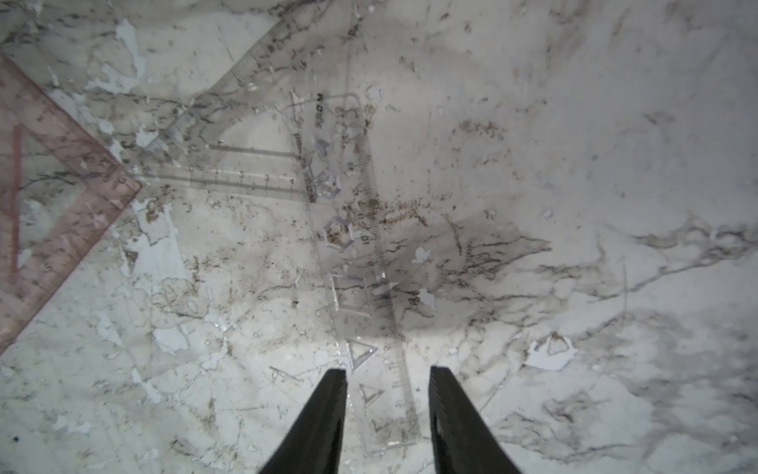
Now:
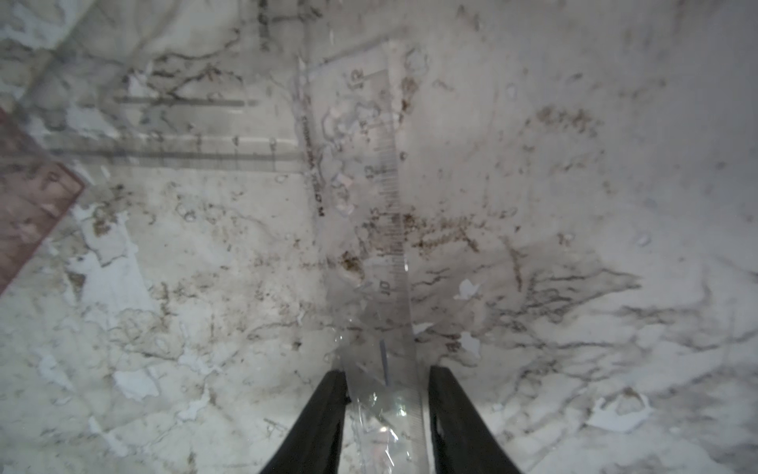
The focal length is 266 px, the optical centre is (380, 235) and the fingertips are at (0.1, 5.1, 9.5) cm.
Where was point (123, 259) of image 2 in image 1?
[166, 239]
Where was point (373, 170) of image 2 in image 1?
[349, 169]
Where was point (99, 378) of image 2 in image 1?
[142, 335]
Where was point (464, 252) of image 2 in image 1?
[417, 226]
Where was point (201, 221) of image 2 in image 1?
[224, 208]
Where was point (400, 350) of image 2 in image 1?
[374, 305]
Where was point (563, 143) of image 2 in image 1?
[480, 145]
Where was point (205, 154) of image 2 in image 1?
[228, 160]
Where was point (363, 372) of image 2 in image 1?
[348, 324]
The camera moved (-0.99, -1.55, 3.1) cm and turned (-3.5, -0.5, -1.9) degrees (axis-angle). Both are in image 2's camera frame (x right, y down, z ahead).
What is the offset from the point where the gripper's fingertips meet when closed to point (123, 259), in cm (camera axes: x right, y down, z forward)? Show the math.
Match in image 1: (166, 239)
Lens distortion: small
Without the rotation = (166, 239) rotated by (3.5, 0.5, 1.9) degrees = (170, 216)
Shift in x = 170 - 123 = 47 px
Pixels from centre = 170 - 380 = -210 px
Depth = (focal length · move right - pixels from centre · move ahead) / shift = (266 · (-0.99) - (-210) · 3.1) / 47 = (-263.34 - (-651)) / 47 = 387.66 / 47 = 8.2 cm
Right of the camera = (x - centre x) · depth / focal length = (123 - 380) · 8.2 / 266 = -7.9 cm
Down from the camera = (y - centre y) · depth / focal length = (259 - 235) · 8.2 / 266 = 0.7 cm
Offset = (right, down, depth) - fingertips = (-7.9, 0.7, 8.2) - (0.1, 5.1, 9.5) = (-8.0, -4.4, -1.3) cm
Between the fingers? no
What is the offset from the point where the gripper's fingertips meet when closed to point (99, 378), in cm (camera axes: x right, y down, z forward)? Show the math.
Match in image 1: (142, 335)
Lens distortion: small
Without the rotation = (142, 335) rotated by (3.5, 0.5, 1.9) degrees = (148, 309)
Shift in y = 309 - 378 = -69 px
Pixels from centre = 309 - 235 = 74 px
Depth = (focal length · move down - pixels from centre · move ahead) / shift = (266 · (-1.55) - 74 · 3.1) / (-69) = (-412.3 - 229.4) / (-69) = -641.7 / (-69) = 9.3 cm
Right of the camera ≈ -9.9 cm
Down from the camera ≈ 4.7 cm
Offset = (right, down, depth) - fingertips = (-9.9, 4.7, 9.3) - (0.1, 5.1, 9.5) = (-10.0, -0.4, -0.2) cm
Between the fingers? no
